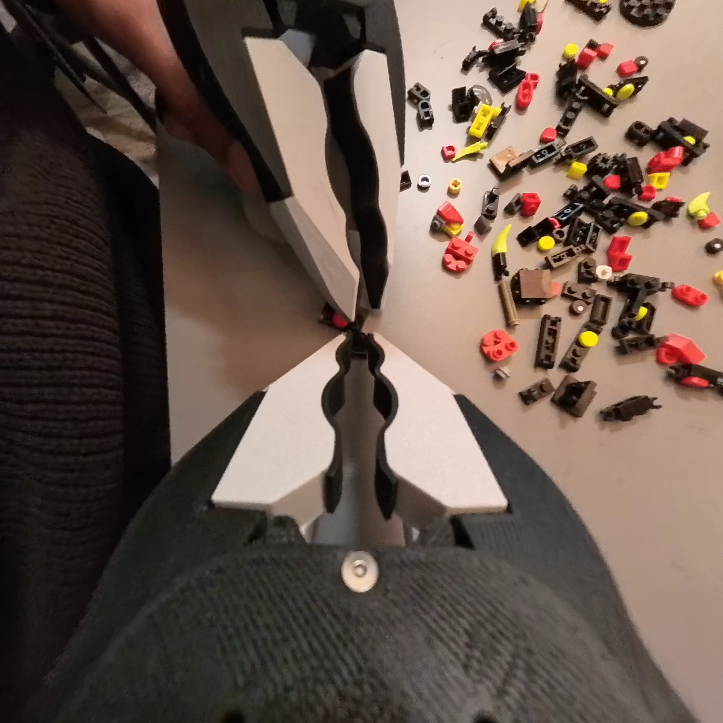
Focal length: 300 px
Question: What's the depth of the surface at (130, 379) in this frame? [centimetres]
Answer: ~15.8cm

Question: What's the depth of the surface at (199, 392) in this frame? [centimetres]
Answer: ~16.6cm

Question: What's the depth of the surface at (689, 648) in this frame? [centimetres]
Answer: ~13.9cm

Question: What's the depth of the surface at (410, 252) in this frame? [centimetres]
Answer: ~17.7cm

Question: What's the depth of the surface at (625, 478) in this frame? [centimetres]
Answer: ~15.2cm

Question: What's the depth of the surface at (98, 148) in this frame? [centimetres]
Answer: ~19.7cm

